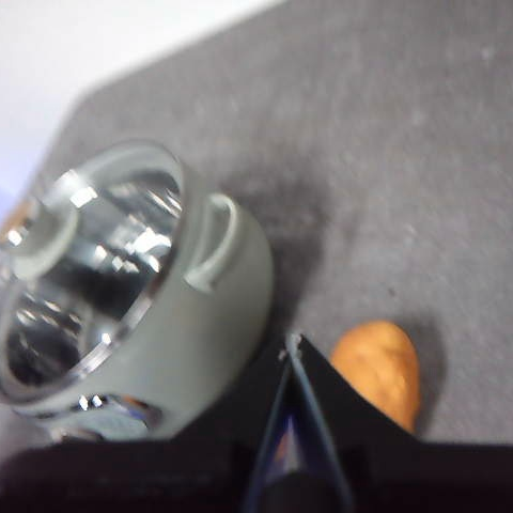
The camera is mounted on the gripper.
Would the gripper have to move left or right to meet the pot near (145, 310)?

The pot near (145, 310)? left.

Relative to my gripper, is the potato near (379, 369) on the left or the right?

I'm going with right.

gripper pushed 30 cm where it points... still short of the potato near (379, 369)?

No.

how far forward must the claw go to be level with the pot near (145, 310)
Report lengths in centimetres.

Something like 17.1 cm.

Compute the up-down displacement of the potato near (379, 369) from the gripper's pointing axis in the gripper frame. Report lengths in centimetres.

10.5 cm down relative to the gripper axis.

